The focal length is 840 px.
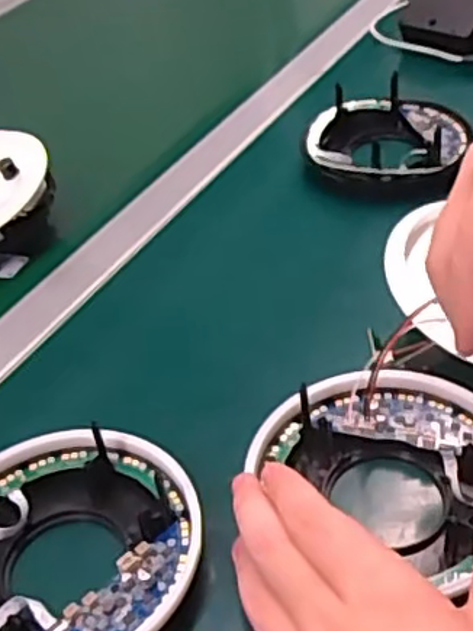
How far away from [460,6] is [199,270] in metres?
0.368

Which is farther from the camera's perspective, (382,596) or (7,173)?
(7,173)

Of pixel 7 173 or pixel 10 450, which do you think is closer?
pixel 10 450

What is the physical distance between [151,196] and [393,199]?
7.30 inches

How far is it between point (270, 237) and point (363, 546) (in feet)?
1.011

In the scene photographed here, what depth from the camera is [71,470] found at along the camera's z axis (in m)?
0.433

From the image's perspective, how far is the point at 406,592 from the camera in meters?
0.308

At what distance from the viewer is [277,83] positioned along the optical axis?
0.757 meters

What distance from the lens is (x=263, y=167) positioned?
66.2 centimetres

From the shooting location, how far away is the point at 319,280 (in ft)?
1.846

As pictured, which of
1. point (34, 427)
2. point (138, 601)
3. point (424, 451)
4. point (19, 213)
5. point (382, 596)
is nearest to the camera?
point (382, 596)

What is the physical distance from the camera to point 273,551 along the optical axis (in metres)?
0.339

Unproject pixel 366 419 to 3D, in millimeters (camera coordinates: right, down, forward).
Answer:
(67, 53, 425)

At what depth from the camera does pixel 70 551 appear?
0.406 meters

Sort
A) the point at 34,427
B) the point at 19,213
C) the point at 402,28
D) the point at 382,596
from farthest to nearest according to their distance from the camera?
the point at 402,28
the point at 19,213
the point at 34,427
the point at 382,596

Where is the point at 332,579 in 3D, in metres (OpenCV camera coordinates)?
(0.037, 0.101, 0.318)

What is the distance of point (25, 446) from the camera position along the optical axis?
0.431 m

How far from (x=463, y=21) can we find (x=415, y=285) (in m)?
0.391

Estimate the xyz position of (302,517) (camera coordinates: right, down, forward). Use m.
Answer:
(0.027, 0.082, 0.340)

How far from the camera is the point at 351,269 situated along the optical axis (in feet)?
1.857

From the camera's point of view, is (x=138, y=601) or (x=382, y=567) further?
(x=138, y=601)

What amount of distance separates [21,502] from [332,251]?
0.273 metres

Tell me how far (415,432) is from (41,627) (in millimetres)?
199
